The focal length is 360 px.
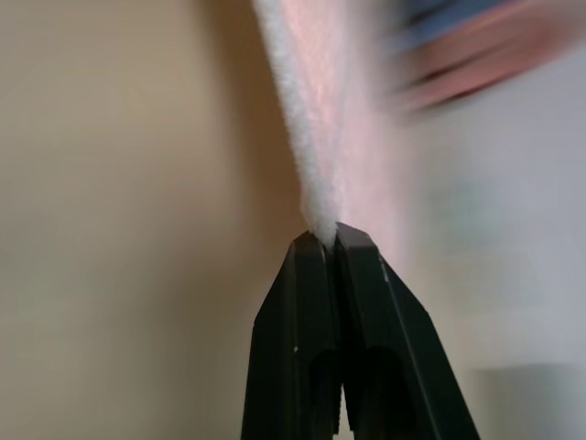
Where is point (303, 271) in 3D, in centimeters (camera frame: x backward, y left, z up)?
(-7.1, -0.3, -1.0)

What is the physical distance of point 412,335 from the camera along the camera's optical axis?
6.1 centimetres

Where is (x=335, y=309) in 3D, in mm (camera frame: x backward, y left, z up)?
(-68, -9, -17)

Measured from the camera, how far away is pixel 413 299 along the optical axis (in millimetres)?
67

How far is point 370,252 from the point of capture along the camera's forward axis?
73 mm

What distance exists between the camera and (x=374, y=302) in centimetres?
6.4

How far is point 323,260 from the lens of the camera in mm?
74

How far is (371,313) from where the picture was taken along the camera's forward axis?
62 millimetres

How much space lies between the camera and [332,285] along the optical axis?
73mm

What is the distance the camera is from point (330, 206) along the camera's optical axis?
90 millimetres

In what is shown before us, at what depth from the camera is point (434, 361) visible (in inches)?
2.31

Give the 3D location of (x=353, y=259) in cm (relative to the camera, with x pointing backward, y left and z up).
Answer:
(-7.1, -1.3, -0.8)
